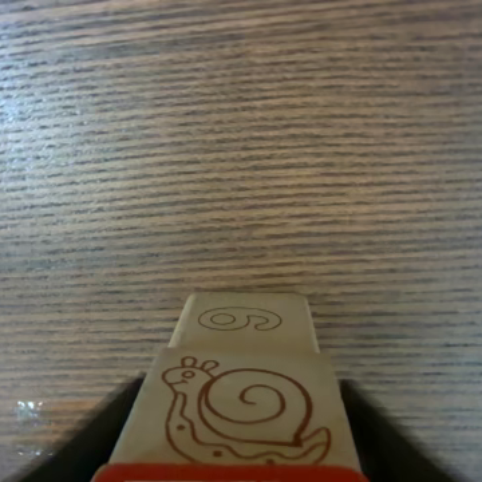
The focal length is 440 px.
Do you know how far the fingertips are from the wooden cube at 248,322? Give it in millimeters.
Close to 18 mm.
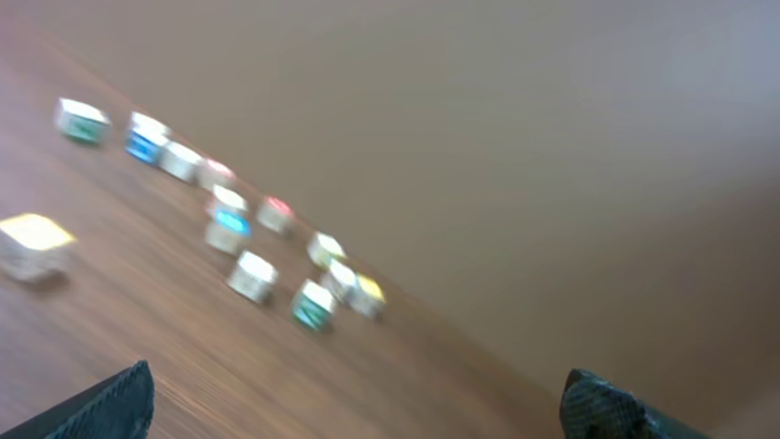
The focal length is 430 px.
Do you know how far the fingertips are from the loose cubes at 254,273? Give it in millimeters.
Close to 334 mm.
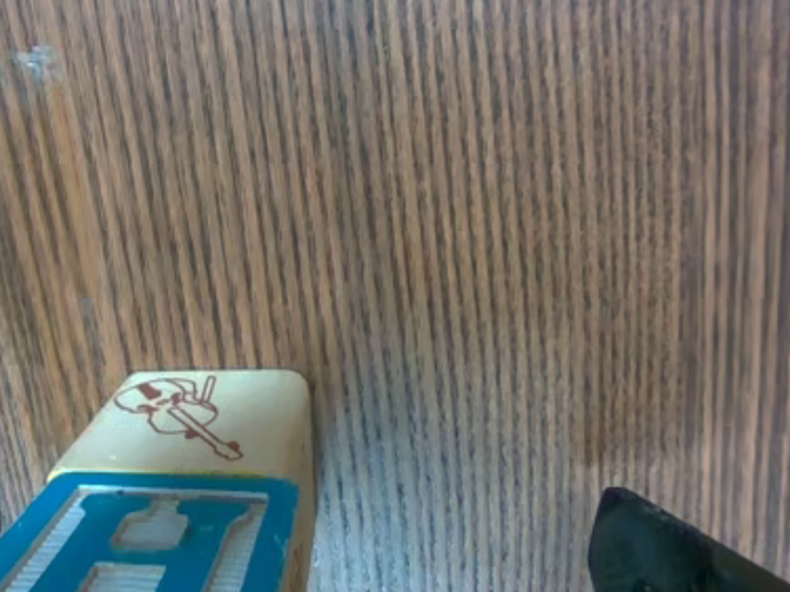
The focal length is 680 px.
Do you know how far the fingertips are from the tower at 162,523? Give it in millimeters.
Close to 29 mm.
